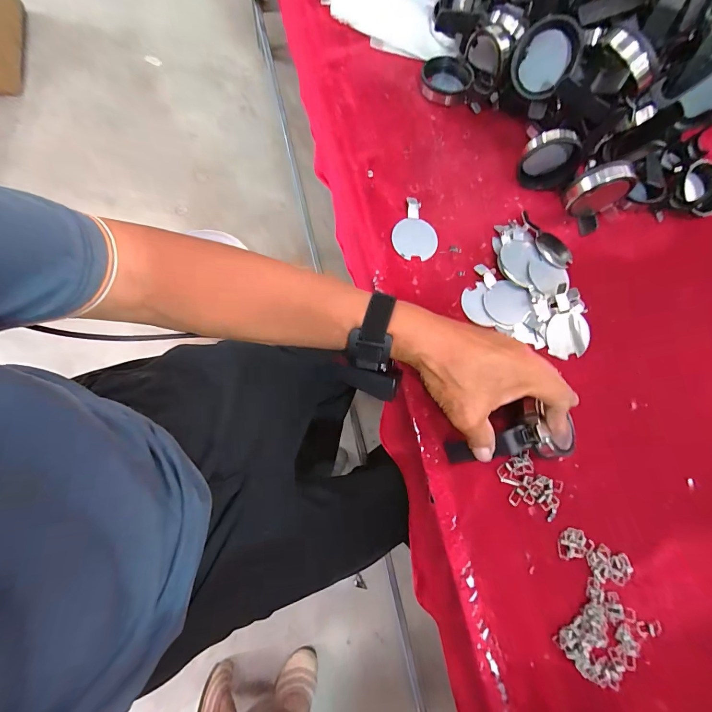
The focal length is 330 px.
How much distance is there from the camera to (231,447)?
16.89 inches

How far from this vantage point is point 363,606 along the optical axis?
86.2cm

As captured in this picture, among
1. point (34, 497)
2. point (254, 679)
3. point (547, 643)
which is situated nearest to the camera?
point (34, 497)

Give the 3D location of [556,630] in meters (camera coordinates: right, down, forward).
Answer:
(0.185, 0.252, 0.307)

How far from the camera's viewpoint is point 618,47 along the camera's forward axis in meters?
0.334

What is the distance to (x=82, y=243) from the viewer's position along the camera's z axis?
8.87 inches

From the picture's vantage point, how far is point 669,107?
38.2 cm

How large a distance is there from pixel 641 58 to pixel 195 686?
1.340 m

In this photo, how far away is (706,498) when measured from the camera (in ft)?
1.175

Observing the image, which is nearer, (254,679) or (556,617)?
(556,617)

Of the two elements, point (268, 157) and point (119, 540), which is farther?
point (268, 157)

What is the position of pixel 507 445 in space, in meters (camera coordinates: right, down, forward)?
(0.136, 0.081, 0.301)

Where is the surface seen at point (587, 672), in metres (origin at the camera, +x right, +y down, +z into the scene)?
(0.206, 0.282, 0.298)

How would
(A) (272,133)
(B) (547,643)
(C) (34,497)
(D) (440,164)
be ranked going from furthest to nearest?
1. (A) (272,133)
2. (D) (440,164)
3. (B) (547,643)
4. (C) (34,497)

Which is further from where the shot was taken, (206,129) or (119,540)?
(206,129)

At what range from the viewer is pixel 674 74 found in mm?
378

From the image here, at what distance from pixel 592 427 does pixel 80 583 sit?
0.489m

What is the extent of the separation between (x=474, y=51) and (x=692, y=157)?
317 millimetres

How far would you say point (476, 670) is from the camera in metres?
0.298

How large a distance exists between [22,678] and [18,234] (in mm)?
274

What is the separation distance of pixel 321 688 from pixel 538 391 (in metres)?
0.974

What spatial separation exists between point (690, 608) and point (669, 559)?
4.5 cm

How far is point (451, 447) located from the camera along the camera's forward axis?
0.333 m
